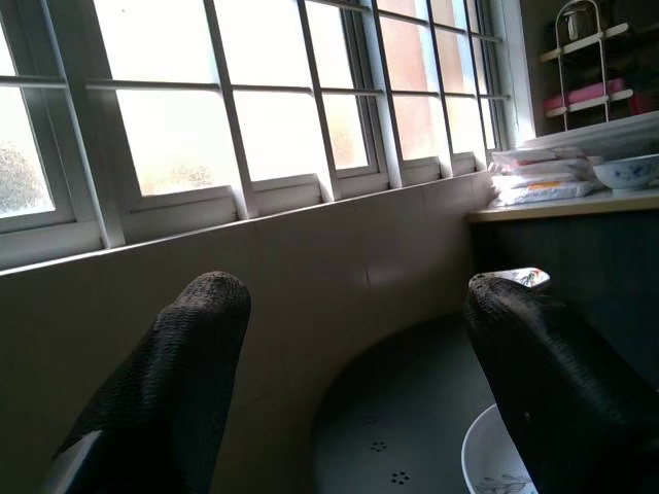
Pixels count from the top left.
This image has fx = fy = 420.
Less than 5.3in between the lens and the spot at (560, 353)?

yes

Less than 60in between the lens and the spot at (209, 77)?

yes

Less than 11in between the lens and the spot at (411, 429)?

no

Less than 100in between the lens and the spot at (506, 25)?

yes

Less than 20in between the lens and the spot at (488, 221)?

no

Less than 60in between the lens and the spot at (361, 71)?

yes

